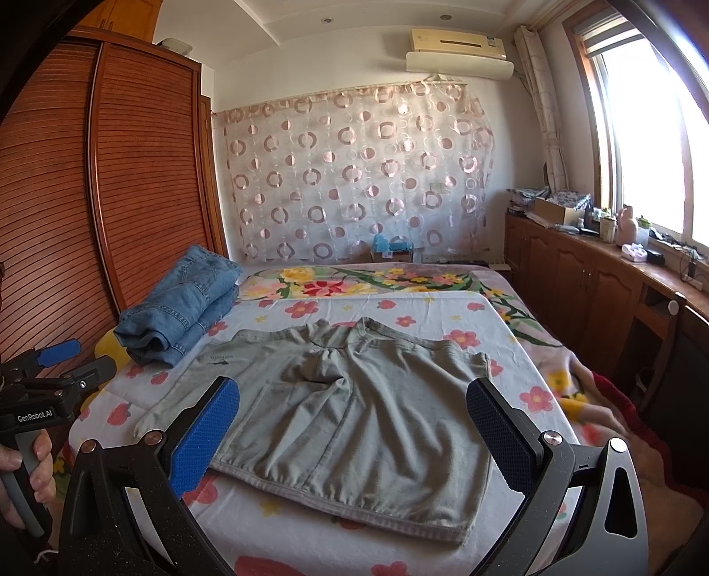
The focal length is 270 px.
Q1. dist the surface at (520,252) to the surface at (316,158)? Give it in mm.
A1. 1640 millimetres.

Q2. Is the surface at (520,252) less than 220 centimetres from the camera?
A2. Yes.

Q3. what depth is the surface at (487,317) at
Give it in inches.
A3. 16.7 inches.

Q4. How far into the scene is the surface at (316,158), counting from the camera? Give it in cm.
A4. 186.5 centimetres.

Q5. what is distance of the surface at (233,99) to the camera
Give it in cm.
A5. 168.9 centimetres.

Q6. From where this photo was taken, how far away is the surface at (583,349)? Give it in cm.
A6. 103.7 centimetres.

